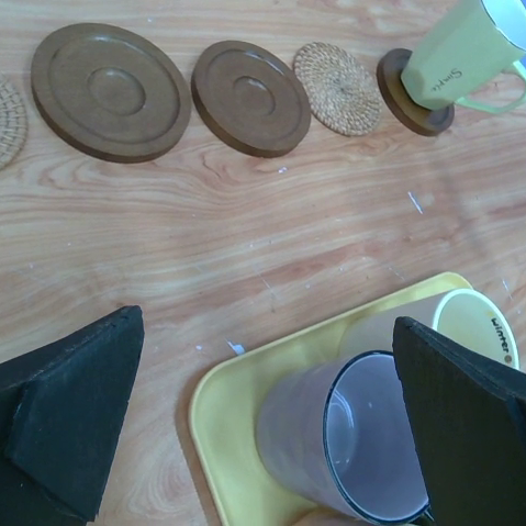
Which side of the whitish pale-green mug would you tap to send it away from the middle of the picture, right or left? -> left
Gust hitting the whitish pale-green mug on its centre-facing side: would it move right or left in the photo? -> right
